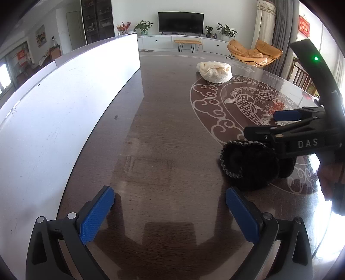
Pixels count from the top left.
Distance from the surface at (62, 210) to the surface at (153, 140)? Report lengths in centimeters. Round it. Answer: 13 centimeters.
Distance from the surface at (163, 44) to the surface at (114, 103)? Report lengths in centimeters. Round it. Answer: 269 centimeters.
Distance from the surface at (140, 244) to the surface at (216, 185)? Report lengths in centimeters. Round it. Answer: 9 centimeters.
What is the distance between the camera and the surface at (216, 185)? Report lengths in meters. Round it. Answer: 0.12 meters.
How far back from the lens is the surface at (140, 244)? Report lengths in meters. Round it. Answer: 0.09 meters.
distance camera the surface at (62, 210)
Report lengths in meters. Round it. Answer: 0.09 meters.
